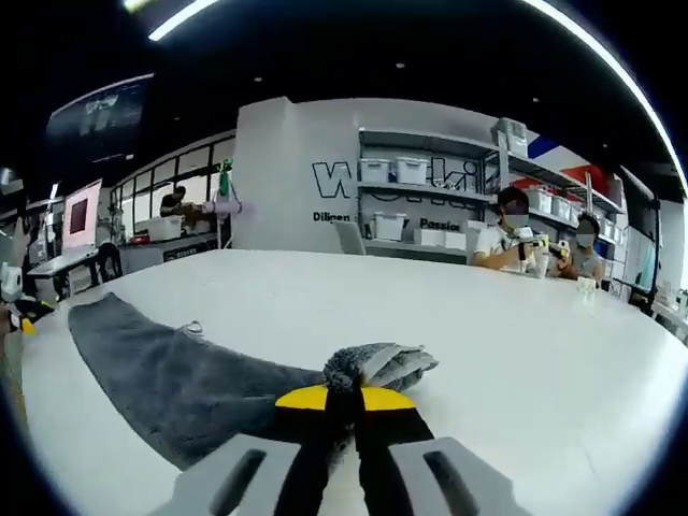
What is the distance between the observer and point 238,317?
0.385 meters

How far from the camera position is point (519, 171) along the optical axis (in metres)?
1.991

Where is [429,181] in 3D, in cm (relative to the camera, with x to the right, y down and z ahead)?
(100.8, -114.2, 239.9)

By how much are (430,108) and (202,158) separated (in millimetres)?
3809

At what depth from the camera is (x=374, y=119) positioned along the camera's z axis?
7.542ft

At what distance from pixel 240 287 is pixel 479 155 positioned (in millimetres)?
2734

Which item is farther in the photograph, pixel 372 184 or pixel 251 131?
pixel 251 131

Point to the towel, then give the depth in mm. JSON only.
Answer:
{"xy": [177, 376], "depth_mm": 180}

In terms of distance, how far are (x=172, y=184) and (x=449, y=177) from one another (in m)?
4.899

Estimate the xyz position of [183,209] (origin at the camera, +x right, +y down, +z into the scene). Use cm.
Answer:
(-203.9, -85.7, 224.1)

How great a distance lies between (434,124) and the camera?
2194mm

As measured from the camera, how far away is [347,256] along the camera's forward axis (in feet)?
3.471

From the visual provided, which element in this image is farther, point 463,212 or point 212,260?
point 463,212

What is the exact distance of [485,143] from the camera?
65.37 inches

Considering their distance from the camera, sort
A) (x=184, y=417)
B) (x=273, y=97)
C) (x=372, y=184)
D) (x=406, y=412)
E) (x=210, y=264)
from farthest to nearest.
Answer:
(x=273, y=97) > (x=372, y=184) > (x=210, y=264) > (x=184, y=417) > (x=406, y=412)

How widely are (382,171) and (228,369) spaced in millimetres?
2133

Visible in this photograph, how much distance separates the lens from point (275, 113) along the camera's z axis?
227.8 centimetres

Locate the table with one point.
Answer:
(538, 344)

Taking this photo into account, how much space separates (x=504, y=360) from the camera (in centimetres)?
26.4
